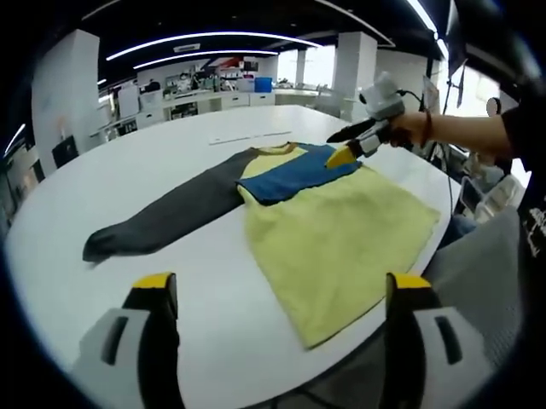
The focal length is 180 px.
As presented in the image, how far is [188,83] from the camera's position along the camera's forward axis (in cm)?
424.5

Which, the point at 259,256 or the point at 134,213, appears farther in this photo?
the point at 134,213

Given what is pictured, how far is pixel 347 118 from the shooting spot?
3670mm

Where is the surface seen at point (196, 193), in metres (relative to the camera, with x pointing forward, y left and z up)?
(0.304, 0.152, 0.011)

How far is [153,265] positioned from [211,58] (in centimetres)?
719.5

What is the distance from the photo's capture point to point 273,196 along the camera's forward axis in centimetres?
30.1

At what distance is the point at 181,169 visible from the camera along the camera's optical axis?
38.4 centimetres

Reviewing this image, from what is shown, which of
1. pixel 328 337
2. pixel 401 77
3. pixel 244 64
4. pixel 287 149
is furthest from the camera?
pixel 244 64

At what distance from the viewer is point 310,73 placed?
5.10 m

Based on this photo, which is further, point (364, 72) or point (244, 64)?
point (244, 64)

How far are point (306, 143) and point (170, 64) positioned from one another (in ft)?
22.41

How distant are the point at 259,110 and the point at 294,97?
2.26 m

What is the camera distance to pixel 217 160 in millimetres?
420

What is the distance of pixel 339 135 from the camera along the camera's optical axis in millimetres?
331

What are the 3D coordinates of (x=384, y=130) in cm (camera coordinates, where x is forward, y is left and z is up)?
(25.8, -18.2, 12.0)

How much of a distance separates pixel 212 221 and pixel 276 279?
0.441 ft

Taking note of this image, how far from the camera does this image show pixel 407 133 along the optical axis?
248 mm

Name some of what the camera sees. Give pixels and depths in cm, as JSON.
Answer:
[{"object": "brown collar", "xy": [281, 148], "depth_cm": 48.1}, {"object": "round white table", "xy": [153, 162], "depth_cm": 41.6}, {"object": "yellow garment", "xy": [341, 230], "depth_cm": 25.3}, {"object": "thin pale strip", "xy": [229, 140], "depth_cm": 53.8}, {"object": "grey sleeve", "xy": [171, 213], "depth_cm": 25.9}]
